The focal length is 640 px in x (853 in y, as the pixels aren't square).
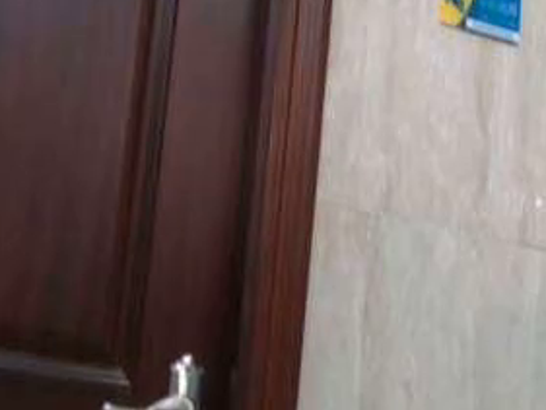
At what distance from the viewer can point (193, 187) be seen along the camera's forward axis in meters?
0.83

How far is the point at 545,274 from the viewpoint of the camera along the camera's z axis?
0.83 metres

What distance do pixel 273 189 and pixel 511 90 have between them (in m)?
0.35

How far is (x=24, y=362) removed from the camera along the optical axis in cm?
74.9

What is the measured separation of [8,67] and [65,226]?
166 mm

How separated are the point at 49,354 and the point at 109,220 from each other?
0.475ft

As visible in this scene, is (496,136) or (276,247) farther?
(496,136)

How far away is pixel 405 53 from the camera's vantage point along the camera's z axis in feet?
2.69

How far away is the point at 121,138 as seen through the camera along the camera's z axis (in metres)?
0.81

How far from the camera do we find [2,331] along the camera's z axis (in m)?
0.75

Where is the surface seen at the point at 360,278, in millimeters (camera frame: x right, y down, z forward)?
(106, 67, 767)

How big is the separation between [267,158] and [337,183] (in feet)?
0.30

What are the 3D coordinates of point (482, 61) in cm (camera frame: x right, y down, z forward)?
(27.6, -14.1, 84.6)

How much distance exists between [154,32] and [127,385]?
0.35 meters

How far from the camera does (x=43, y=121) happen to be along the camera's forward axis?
793 millimetres

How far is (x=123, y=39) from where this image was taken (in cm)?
83.0

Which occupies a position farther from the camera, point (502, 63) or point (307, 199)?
point (502, 63)

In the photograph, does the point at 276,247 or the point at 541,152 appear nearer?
the point at 276,247

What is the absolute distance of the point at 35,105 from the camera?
0.79m

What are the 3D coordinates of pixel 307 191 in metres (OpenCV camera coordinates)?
(0.041, -0.012, 0.744)

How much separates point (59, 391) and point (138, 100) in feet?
0.97
